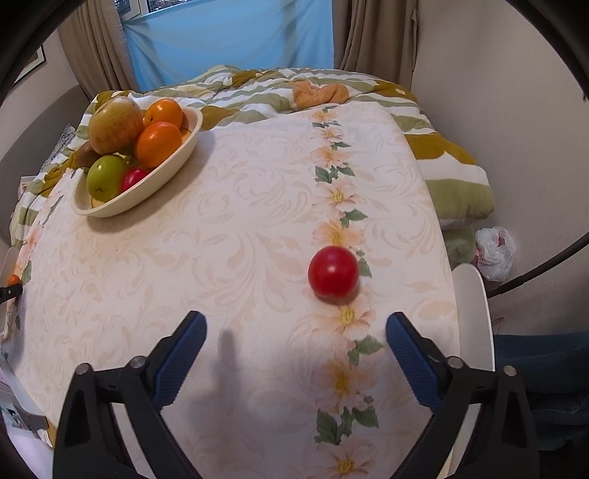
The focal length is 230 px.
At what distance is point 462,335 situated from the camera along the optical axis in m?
0.11

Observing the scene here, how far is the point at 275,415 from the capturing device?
0.11 m

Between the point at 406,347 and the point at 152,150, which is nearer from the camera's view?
the point at 406,347

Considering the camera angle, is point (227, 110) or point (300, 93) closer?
point (227, 110)

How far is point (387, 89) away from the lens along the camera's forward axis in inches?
28.16

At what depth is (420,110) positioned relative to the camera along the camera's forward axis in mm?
604

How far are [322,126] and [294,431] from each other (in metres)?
0.30

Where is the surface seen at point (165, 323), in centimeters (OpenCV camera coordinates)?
(-9.3, 5.1, 13.6)

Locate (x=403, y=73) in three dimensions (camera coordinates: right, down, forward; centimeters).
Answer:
(59.9, -98.5, 85.0)

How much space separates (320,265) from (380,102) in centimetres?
79.4

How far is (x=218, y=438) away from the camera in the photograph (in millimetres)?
98

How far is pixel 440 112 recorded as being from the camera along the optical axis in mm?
691

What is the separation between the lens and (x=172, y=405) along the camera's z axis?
0.11m

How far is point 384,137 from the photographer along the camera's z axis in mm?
218

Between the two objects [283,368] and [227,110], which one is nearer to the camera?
[283,368]

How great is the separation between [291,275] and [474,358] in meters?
0.13

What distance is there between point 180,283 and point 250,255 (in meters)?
0.06

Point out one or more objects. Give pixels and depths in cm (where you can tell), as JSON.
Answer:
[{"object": "red tomato-like fruit", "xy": [333, 272], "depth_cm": 12.7}, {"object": "flowered tablecloth", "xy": [239, 236], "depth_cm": 16.9}, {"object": "white plastic bag", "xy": [493, 252]}, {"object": "bowl", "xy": [155, 184], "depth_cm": 17.9}]
